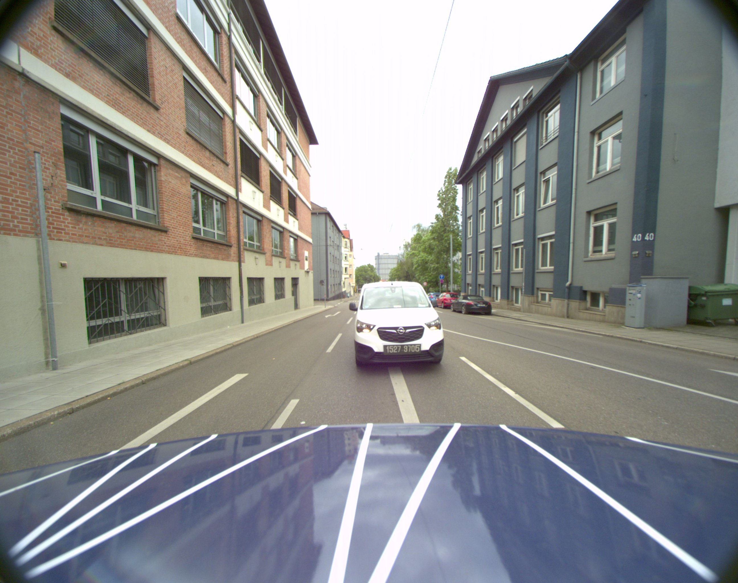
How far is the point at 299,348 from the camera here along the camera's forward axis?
800 cm

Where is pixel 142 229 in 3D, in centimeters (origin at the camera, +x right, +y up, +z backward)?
(-647, 184, -735)

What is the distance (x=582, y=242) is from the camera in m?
12.8

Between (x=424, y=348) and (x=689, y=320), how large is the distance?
11.7 m

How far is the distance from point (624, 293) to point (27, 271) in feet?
58.4

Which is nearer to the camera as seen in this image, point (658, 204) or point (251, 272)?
point (658, 204)

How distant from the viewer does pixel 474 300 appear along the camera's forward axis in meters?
17.5

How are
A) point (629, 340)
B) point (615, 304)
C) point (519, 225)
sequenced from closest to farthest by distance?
1. point (629, 340)
2. point (615, 304)
3. point (519, 225)

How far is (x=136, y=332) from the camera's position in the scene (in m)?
7.21

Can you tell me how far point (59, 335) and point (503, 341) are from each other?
11.3 meters

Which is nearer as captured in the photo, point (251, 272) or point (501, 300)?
point (251, 272)

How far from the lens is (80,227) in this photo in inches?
230

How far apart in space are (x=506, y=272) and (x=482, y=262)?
5.48 m

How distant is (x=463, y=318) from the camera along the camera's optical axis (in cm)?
1578

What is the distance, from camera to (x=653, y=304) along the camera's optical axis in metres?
9.49

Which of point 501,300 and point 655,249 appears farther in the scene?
point 501,300

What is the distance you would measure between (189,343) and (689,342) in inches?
617

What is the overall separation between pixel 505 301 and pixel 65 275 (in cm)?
2223

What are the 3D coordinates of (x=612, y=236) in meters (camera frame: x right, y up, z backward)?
(12.48, 2.97, -13.36)

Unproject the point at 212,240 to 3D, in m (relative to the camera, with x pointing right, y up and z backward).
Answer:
(-6.74, 2.29, -11.09)

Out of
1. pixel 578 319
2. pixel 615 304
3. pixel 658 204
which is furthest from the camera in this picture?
pixel 578 319

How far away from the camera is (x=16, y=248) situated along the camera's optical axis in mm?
4737

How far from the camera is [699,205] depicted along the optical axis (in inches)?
385
